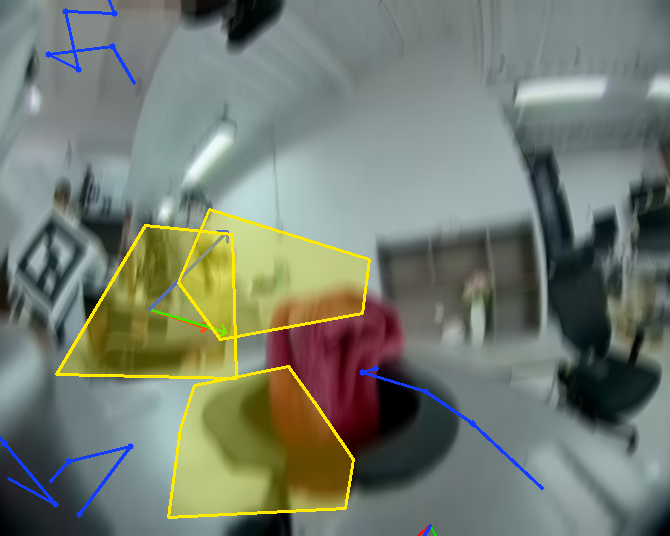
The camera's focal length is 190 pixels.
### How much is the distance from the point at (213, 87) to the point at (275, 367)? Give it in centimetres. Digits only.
222.0

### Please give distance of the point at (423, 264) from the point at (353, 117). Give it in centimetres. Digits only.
130.0

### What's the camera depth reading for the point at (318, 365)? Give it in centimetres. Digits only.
7.0

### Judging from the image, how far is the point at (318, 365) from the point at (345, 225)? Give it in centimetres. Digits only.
138.4

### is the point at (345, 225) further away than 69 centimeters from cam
yes

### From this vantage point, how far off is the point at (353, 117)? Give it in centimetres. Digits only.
128.7

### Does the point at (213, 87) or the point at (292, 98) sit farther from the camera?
point at (292, 98)

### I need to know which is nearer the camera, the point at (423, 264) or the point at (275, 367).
point at (275, 367)

